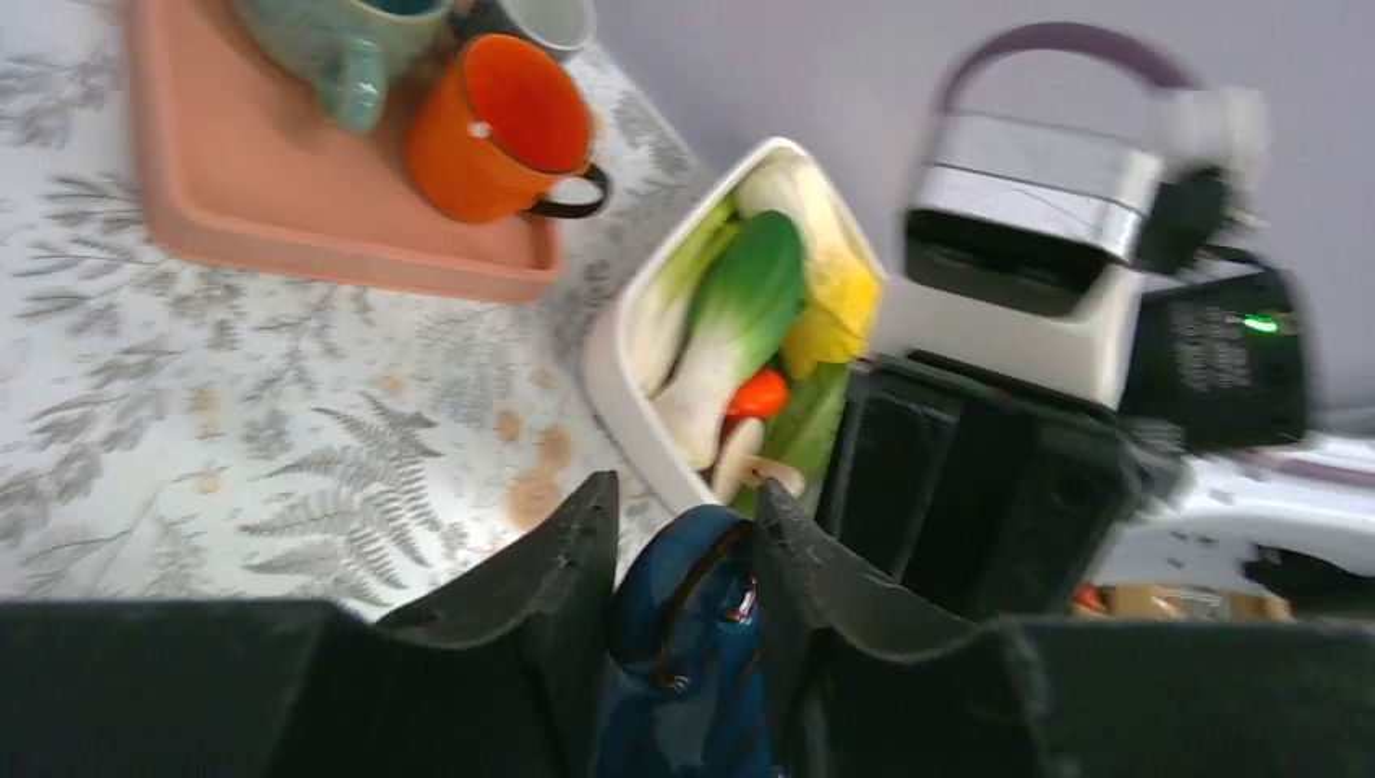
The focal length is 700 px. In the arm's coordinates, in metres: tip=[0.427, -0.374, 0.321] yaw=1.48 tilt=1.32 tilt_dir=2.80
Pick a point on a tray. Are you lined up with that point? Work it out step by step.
Tray: at (242, 211)
Spot straight below the gripper: (278, 575)
Gap right in the image ~ -0.058 m
Gap up in the image ~ 0.182 m
Image right, in the arm's axes = (cos(yaw), sin(yaw)) = (cos(1.48), sin(1.48)) = (0.091, 0.996)
Image up, in the arm's axes = (-sin(yaw), cos(yaw)) = (-0.996, 0.091)
Move = gap right * image right + gap up * image up = -0.058 * (0.091, 0.996) + 0.182 * (-0.996, 0.091) = (-0.187, -0.041) m
Goal = tip + move = (0.427, -0.374) + (-0.187, -0.041) = (0.240, -0.415) m
Length of the move = sqrt((-0.187)**2 + (-0.041)**2) = 0.191 m
Lined up (within 0.02 m)? 0.191 >= 0.02, so no
